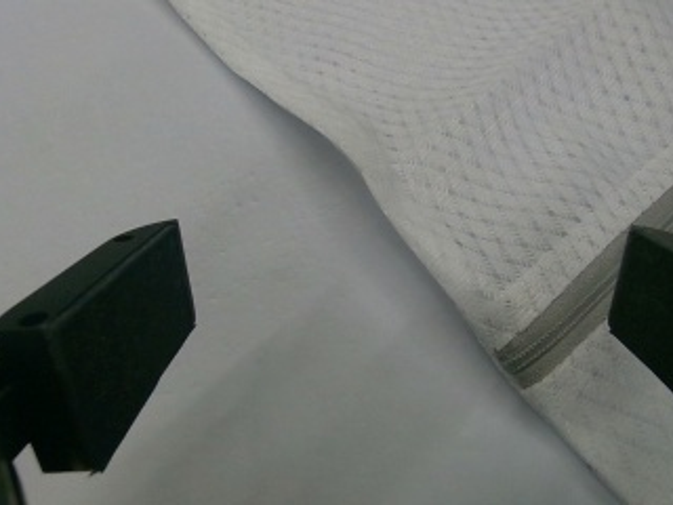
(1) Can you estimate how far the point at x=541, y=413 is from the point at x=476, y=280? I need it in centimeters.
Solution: roughly 4.0 centimeters
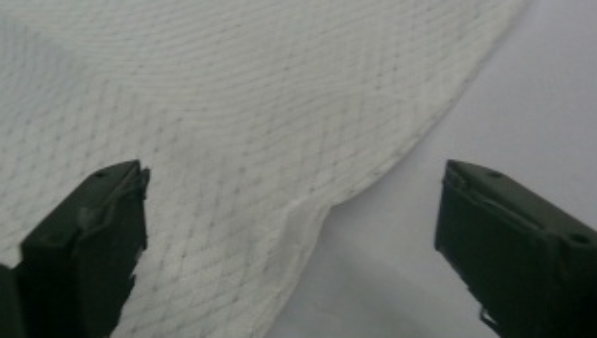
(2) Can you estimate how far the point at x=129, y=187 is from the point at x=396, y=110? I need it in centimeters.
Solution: roughly 11.3 centimeters
